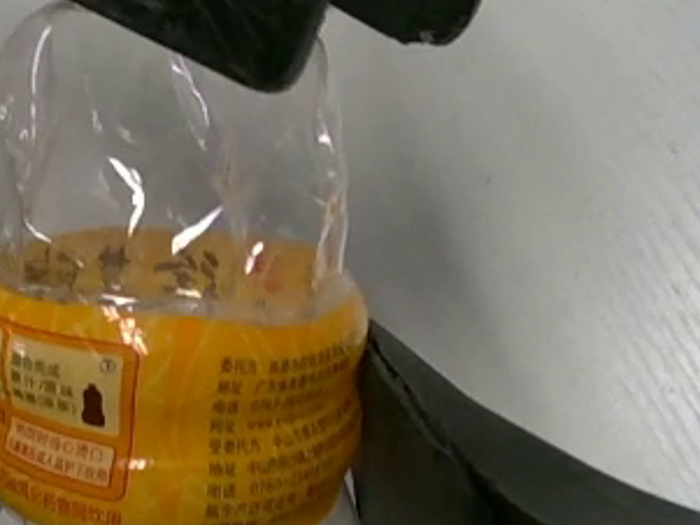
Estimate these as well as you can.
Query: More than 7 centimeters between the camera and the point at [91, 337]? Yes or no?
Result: Yes.
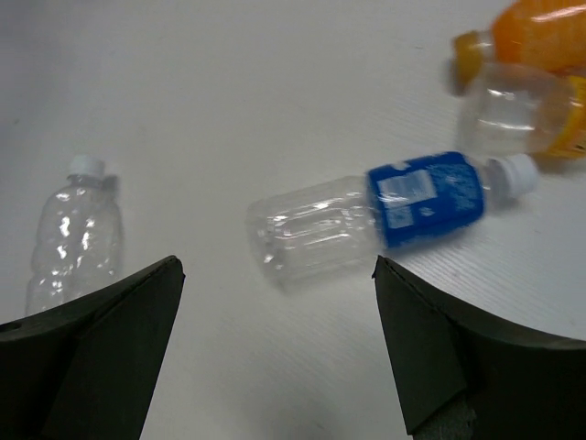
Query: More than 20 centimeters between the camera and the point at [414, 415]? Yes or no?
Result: No.
